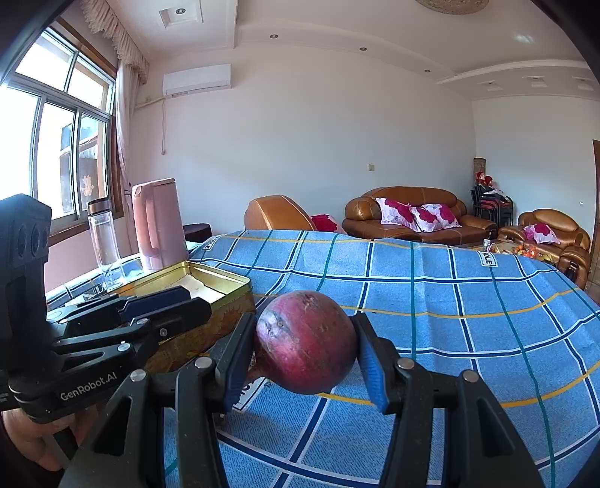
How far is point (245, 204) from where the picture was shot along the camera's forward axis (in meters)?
2.523

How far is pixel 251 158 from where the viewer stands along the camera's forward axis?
93.30 inches

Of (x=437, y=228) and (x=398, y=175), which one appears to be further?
(x=398, y=175)

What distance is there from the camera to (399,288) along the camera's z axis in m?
0.348

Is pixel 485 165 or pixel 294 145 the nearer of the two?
pixel 294 145

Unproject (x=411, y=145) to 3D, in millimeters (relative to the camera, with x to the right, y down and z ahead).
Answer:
(1586, -1645, 2785)

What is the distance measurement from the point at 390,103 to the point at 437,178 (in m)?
1.371

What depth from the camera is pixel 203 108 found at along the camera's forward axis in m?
2.005

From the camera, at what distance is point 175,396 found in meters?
0.061

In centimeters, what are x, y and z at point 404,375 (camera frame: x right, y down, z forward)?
(3.6, 4.1, 6.8)

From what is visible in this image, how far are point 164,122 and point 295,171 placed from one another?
66.59 inches

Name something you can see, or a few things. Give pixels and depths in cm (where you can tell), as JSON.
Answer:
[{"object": "red pomegranate", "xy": [306, 342], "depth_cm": 8.7}, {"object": "glass bottle", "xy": [103, 237]}]

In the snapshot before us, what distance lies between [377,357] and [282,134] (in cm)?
272.3

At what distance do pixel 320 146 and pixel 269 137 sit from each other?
2.002 feet

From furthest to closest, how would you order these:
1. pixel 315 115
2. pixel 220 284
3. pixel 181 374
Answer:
pixel 315 115
pixel 220 284
pixel 181 374

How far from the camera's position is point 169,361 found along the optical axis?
0.672 ft

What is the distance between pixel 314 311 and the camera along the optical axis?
96mm

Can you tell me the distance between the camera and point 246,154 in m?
2.341
